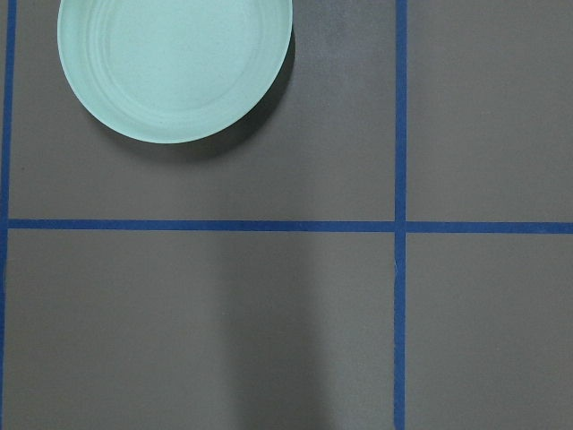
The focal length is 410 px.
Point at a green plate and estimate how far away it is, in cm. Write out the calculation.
Location: (175, 64)
Edges: (64, 72), (278, 72)
Size in pixels = 278 - 64 = 214 px
Physical size ≈ 20.8 cm
Depth = focal length · physical size / size in pixels = 410 · 20.8 / 214 = 39.9 cm
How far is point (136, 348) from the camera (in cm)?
41.4
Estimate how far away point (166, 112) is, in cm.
40.7
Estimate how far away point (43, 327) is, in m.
0.43
